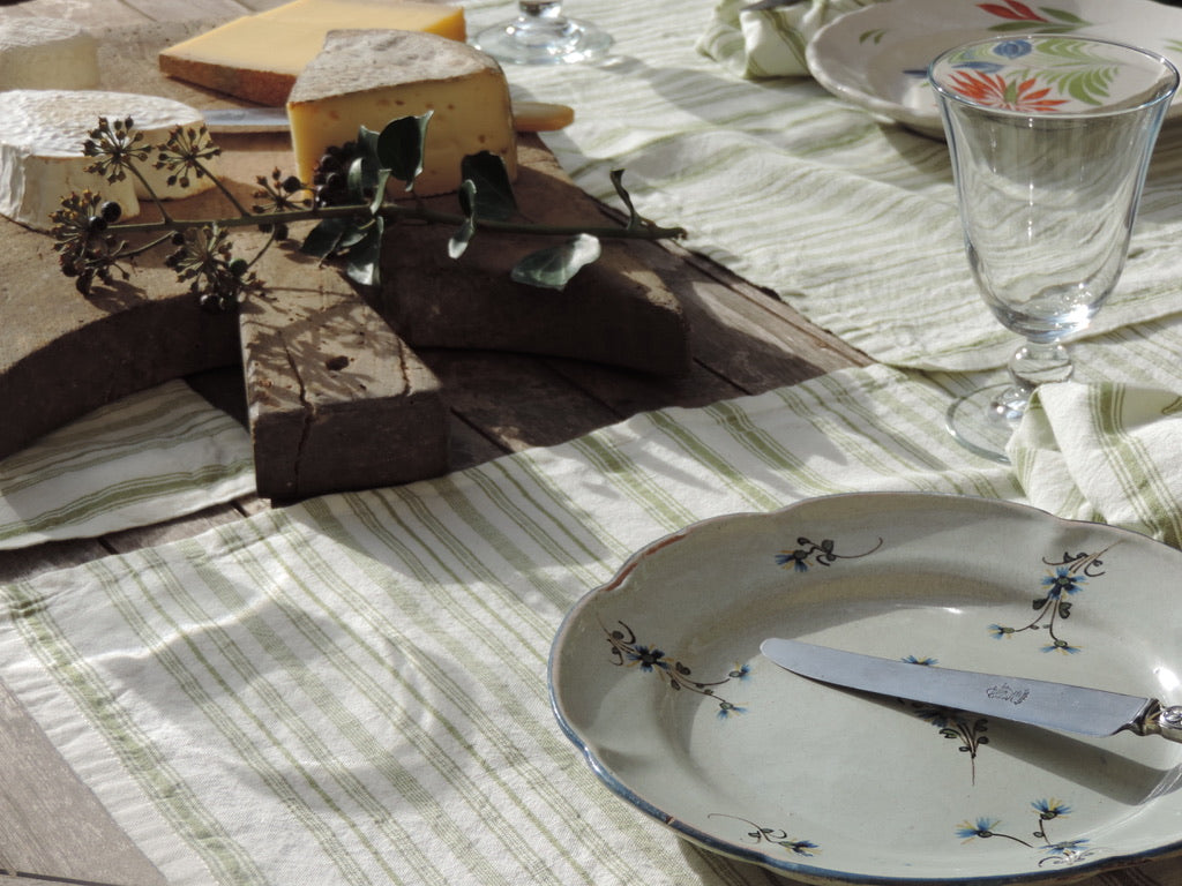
To pick up the cheese slice located at (403, 92), how wide is it across? Give it in cm. Use a full sentence. -> A gripper closing on the cheese slice located at (403, 92) needs an opening of about 9.7 centimeters.
Can you tell how far the ivy sprig is from the camera? Give it in cm. Use a full sentence. -> The z-distance from the camera to the ivy sprig is 84.3 centimeters.
What's the end-to-end length of the glass foot base located at (544, 42)? Give it in cm. Use a full sentence. -> Lengthwise, the glass foot base located at (544, 42) comes in at around 8.0 centimeters.
Depth reading at the cheese slice located at (403, 92)? Give it in cm. Use a full sentence. -> Judging by eye, the cheese slice located at (403, 92) is 89.6 centimeters from the camera.
distance camera the ivy leaf located at (556, 262)
Give it in cm. Use a full sentence. -> The ivy leaf located at (556, 262) is at a depth of 82.9 centimeters.
